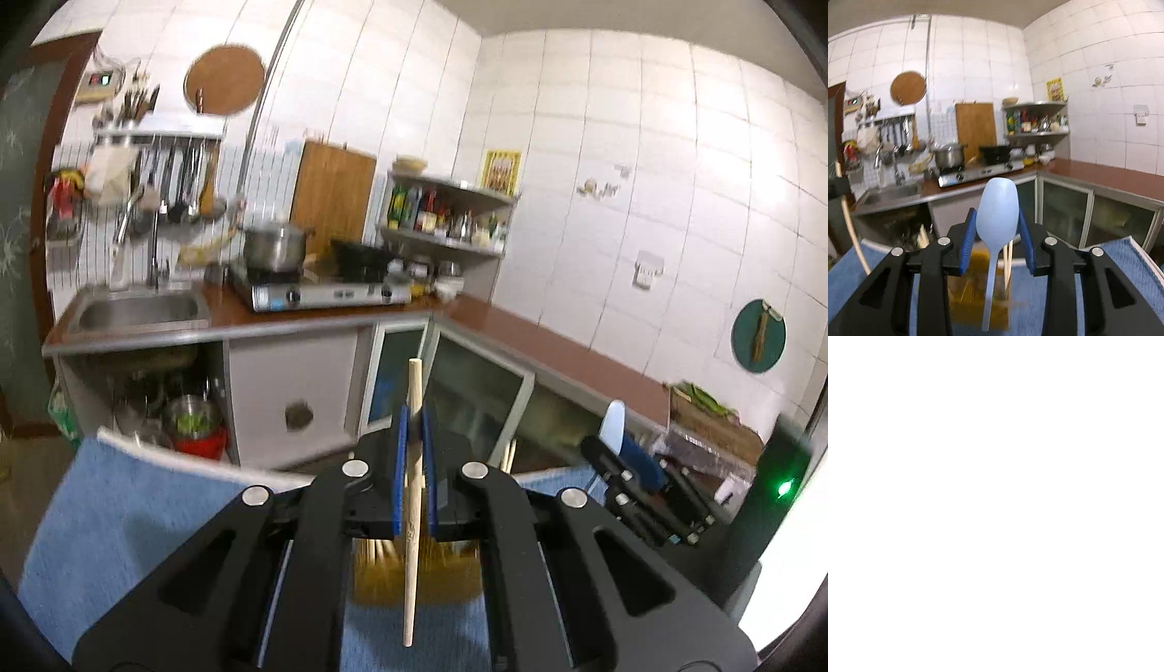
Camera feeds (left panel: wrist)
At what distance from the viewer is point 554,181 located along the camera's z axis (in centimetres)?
150.8

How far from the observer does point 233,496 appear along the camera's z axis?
0.35m

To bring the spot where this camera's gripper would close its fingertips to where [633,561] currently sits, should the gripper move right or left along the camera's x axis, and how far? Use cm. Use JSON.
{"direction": "right", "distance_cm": 4.9}

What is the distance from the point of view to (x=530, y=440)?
1191 millimetres

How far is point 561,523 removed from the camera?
0.201 ft

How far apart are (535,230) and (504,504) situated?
1804 millimetres

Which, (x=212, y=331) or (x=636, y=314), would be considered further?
(x=636, y=314)

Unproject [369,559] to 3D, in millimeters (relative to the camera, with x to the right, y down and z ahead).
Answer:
(-39, 202, 226)

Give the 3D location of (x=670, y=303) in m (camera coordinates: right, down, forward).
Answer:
(1.217, -0.128, 1.152)

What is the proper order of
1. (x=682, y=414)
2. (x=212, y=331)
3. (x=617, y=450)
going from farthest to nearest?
(x=682, y=414), (x=212, y=331), (x=617, y=450)

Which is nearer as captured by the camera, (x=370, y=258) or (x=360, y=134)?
(x=370, y=258)

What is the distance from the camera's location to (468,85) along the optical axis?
68.38 inches

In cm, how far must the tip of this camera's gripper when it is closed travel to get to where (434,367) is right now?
138.6

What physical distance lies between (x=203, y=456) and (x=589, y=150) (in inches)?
88.73

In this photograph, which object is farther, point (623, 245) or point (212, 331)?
point (623, 245)

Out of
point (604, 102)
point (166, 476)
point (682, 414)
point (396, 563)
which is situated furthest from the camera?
point (604, 102)

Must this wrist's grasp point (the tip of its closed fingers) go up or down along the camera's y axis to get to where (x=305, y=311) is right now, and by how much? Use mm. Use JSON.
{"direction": "up", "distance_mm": 100}

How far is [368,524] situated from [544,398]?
1191mm

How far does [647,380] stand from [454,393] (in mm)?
938

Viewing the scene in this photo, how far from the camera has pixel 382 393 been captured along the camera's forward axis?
144.8 cm

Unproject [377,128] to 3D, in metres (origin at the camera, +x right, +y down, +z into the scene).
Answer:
(-0.198, -1.088, 1.476)

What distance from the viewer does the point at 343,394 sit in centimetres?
136.6

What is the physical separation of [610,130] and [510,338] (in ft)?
4.17

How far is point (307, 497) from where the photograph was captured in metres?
0.07

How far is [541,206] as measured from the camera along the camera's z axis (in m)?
1.59

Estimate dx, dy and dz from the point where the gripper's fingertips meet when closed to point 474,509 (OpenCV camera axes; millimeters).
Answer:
(15, 10, -60)

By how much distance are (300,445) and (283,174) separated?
1.23 meters
